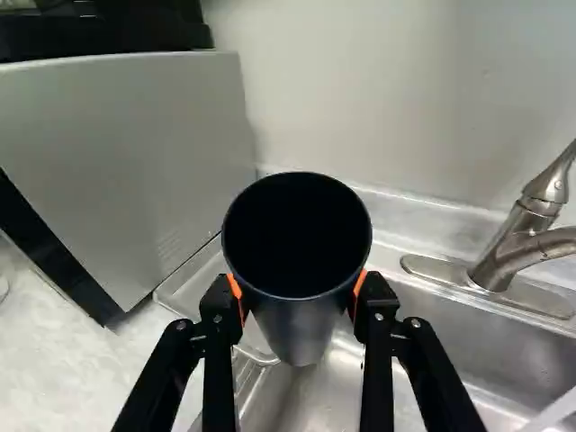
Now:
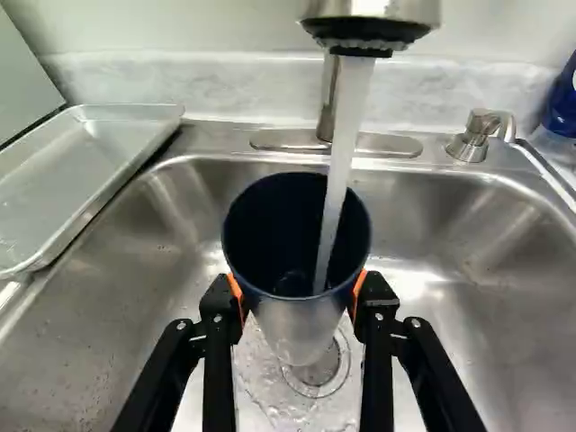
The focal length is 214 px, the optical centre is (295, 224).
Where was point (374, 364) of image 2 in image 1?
on the gripper
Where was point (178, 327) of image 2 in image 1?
on the gripper
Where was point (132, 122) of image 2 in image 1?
hidden
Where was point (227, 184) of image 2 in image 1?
hidden
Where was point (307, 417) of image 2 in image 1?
out of view
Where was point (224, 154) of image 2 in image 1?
[380, 271]
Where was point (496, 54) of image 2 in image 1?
out of view
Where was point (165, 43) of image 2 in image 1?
[344, 175]
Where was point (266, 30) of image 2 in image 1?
[432, 184]
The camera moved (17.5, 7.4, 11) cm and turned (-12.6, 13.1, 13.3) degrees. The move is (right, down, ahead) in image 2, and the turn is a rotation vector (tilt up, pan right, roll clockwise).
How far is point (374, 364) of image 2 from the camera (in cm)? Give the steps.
In image 1: it moves with the camera, so can't triangulate
Estimated depth ~ 9.8 cm
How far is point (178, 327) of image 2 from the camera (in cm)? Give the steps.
In image 1: it moves with the camera, so can't triangulate
Estimated depth ~ 11.7 cm
